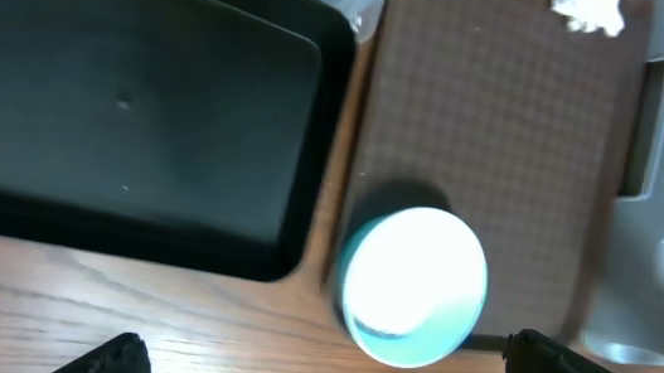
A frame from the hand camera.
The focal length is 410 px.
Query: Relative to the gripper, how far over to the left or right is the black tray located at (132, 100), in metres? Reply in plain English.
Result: Lining my fingers up with the black tray located at (132, 100) takes a sideways move of 0.123 m left.
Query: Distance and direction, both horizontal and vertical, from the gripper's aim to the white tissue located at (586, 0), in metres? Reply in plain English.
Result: To center the white tissue located at (586, 0) on the tool axis, the gripper moves 0.233 m right and 0.080 m up.
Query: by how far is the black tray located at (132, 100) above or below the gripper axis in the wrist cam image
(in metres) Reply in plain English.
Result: In the tool frame, the up-or-down offset from the tool line to the black tray located at (132, 100) is 0.019 m up.
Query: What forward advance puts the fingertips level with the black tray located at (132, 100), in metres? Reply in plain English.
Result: The remaining forward travel before the fingers are even with the black tray located at (132, 100) is 0.195 m.
